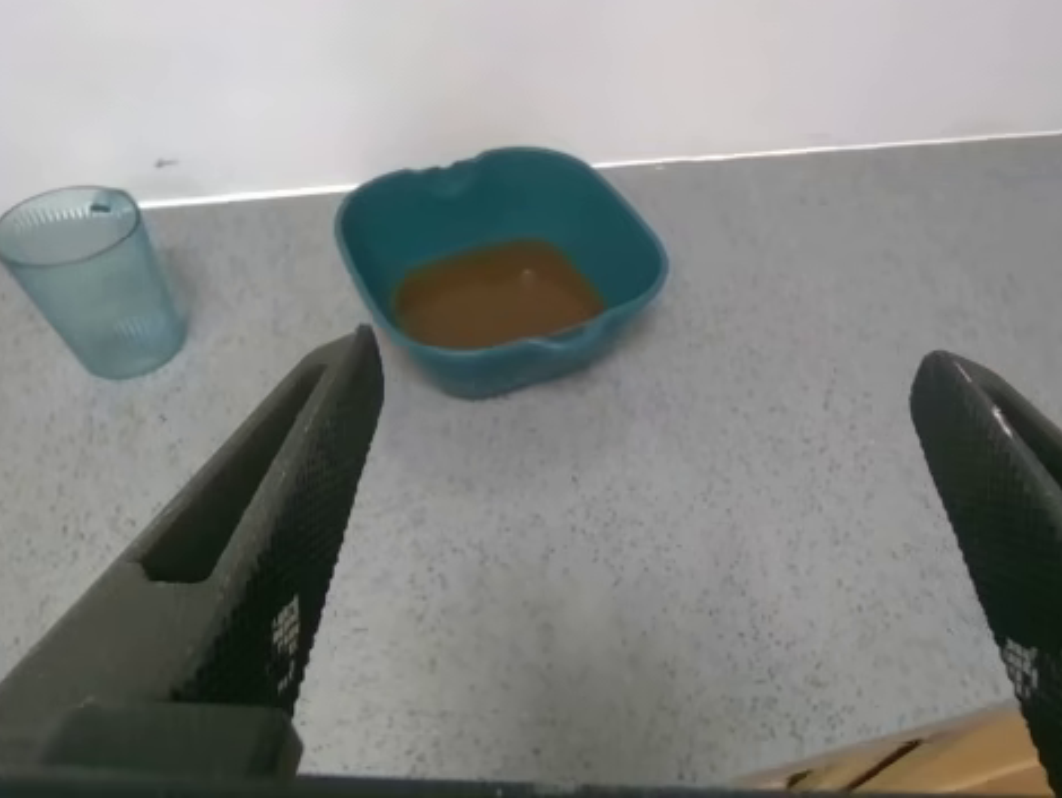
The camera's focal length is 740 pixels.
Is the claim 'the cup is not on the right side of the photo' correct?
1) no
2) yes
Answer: 2
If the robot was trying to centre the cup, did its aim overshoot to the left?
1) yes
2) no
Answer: 2
